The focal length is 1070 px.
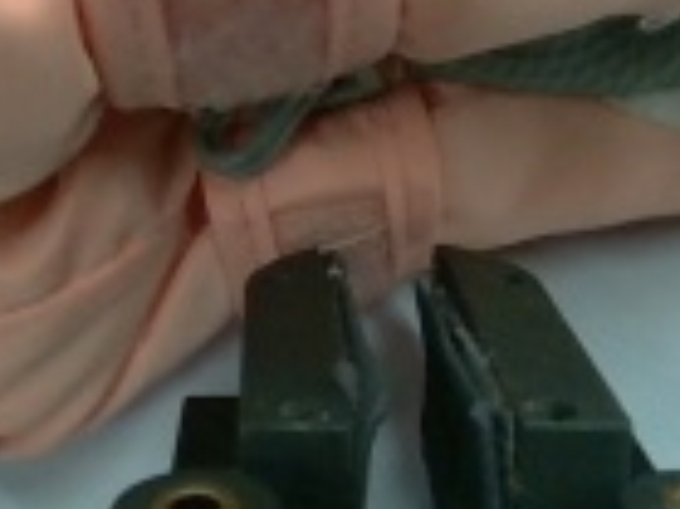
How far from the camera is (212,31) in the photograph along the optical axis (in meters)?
0.080

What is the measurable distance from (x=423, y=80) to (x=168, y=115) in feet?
0.084

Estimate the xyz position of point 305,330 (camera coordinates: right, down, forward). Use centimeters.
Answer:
(-0.3, 0.6, 8.7)

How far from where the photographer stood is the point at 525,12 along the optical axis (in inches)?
3.32

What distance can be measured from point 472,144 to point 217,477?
4.9cm

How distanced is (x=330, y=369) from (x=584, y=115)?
0.044m

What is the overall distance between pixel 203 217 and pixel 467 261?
26 mm

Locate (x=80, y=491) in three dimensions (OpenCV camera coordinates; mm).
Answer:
(-28, 26, 115)

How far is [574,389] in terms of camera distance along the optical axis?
3.09 inches

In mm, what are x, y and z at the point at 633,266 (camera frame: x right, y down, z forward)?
(33, 1, 123)

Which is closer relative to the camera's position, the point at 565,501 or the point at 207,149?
the point at 565,501

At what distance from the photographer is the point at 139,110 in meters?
0.095

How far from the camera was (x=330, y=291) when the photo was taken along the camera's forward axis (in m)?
0.094

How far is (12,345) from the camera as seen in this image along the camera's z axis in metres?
0.095

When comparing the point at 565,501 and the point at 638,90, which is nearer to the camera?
the point at 565,501

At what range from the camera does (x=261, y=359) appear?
84 millimetres

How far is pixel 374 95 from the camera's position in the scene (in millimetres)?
103

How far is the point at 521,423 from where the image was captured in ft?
0.240

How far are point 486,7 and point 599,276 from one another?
45mm

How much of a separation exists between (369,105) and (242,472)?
43mm
